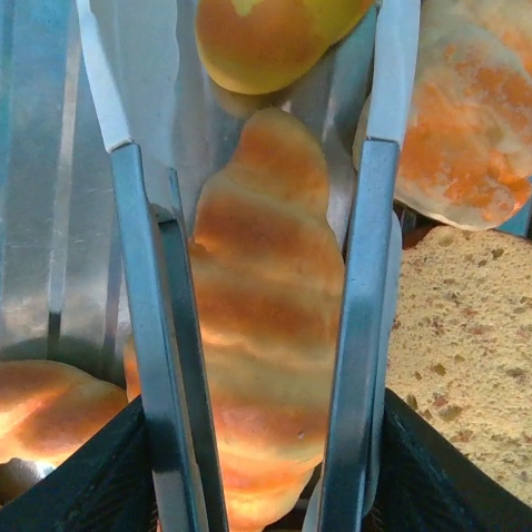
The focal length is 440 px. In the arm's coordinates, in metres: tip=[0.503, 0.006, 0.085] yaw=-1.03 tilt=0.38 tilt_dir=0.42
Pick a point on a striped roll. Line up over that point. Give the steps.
Striped roll: pixel (259, 299)
Where the gripper would land: (262, 373)
Offset right in the image ≈ 0.000 m
Offset up in the image ≈ 0.019 m
Image right, in the arm's axes = (cos(yaw), sin(yaw)) = (cos(-1.03), sin(-1.03)) = (0.515, -0.857)
Image up, in the arm's axes = (-sin(yaw), cos(yaw)) = (0.857, 0.515)
Move = offset right × image right + offset up × image up = 0.000 × (0.515, -0.857) + 0.019 × (0.857, 0.515) = (0.016, 0.010) m
New position = tip + move = (0.503, 0.006) + (0.016, 0.010) = (0.519, 0.016) m
Distance to move = √(0.016² + 0.010²) = 0.019 m
Lined up to begin with (within 0.02 m)? 0.019 < 0.02, so yes
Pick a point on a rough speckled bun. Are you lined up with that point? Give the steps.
Rough speckled bun: pixel (504, 377)
Where the gripper would land: (262, 373)
Offset right in the image ≈ 0.082 m
Offset up in the image ≈ -0.012 m
Image right, in the arm's axes = (cos(yaw), sin(yaw)) = (cos(-1.03), sin(-1.03)) = (0.515, -0.857)
Image up, in the arm's axes = (-sin(yaw), cos(yaw)) = (0.857, 0.515)
Move = offset right × image right + offset up × image up = 0.082 × (0.515, -0.857) + (-0.012) × (0.857, 0.515) = (0.032, -0.076) m
New position = tip + move = (0.503, 0.006) + (0.032, -0.076) = (0.535, -0.070) m
Distance to move = √(0.032² + (-0.076)²) = 0.082 m
Lined up (within 0.02 m)? 0.082 ≥ 0.02, so no
